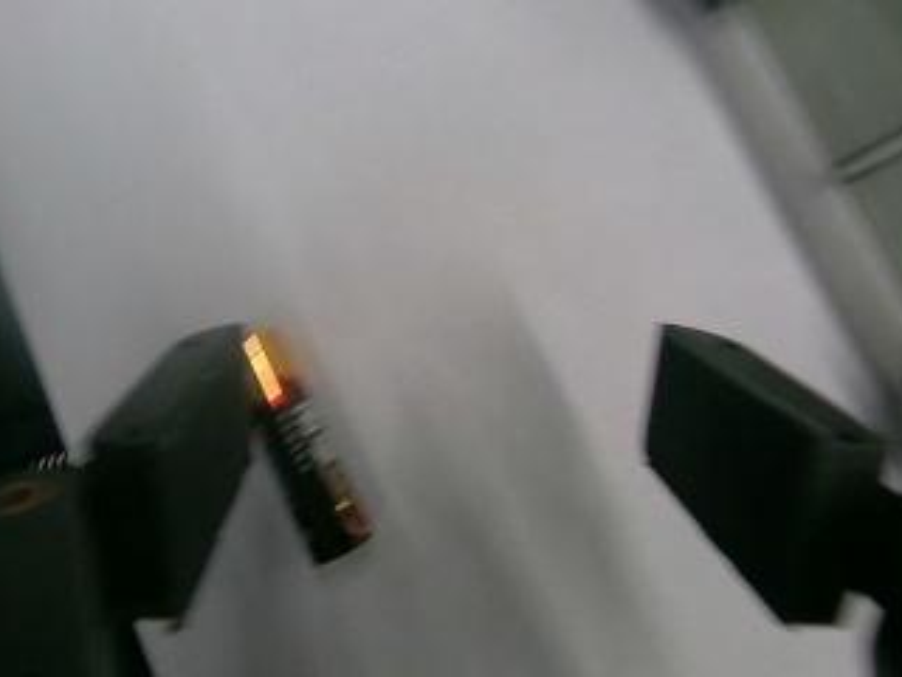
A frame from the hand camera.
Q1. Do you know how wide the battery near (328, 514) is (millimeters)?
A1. I'd estimate 12mm.

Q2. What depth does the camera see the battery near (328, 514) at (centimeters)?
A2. The battery near (328, 514) sits about 12.7cm away.

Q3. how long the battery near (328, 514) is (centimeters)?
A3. 4.9cm end to end.

